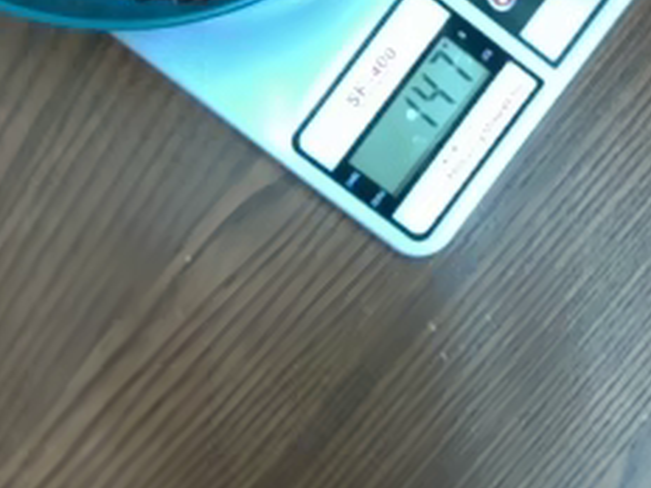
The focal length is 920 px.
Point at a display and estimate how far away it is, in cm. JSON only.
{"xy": [416, 124], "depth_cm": 30.0}
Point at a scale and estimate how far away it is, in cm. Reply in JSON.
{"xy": [391, 77], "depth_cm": 29.9}
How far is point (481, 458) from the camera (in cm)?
31.4
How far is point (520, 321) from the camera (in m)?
0.315
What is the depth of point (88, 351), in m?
0.313
